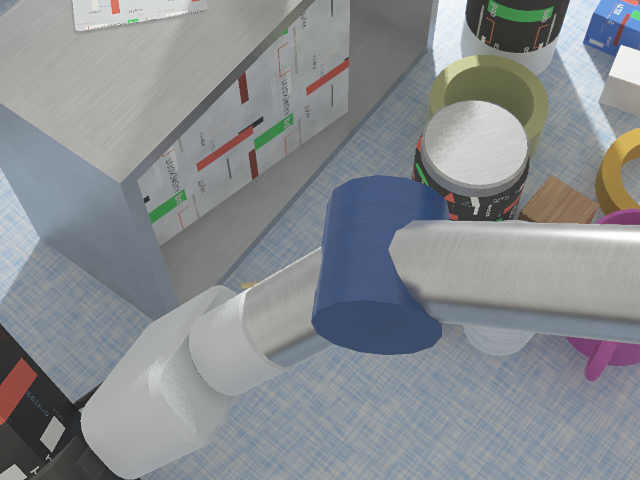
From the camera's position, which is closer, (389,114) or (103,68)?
(103,68)

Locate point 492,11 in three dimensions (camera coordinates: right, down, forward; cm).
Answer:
(14.7, -19.4, 79.4)

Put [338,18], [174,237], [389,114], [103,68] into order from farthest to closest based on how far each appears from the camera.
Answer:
[389,114]
[174,237]
[338,18]
[103,68]

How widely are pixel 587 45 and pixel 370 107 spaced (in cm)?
22.2

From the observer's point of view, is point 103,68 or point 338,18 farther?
point 338,18

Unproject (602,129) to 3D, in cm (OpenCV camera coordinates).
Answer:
(25.2, -9.8, 83.2)

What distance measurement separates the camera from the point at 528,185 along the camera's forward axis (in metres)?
0.804

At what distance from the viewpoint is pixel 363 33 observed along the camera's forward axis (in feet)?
2.869

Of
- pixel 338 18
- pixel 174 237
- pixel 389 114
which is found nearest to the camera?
pixel 338 18

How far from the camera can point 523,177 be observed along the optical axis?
66.3cm

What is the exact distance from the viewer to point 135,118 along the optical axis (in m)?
0.566

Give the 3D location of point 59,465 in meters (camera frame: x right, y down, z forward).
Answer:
(-0.131, 0.114, 0.471)

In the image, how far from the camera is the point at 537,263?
36.7 cm

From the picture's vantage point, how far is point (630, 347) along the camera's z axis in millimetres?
690

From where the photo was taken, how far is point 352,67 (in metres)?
0.855

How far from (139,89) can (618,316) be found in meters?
0.342

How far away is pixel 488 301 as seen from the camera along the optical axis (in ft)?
1.255

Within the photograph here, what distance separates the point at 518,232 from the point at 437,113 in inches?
11.81

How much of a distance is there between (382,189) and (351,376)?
317 mm

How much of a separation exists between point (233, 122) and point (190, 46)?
125 millimetres

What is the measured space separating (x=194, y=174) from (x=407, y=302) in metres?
0.356

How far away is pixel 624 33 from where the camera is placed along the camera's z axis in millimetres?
843
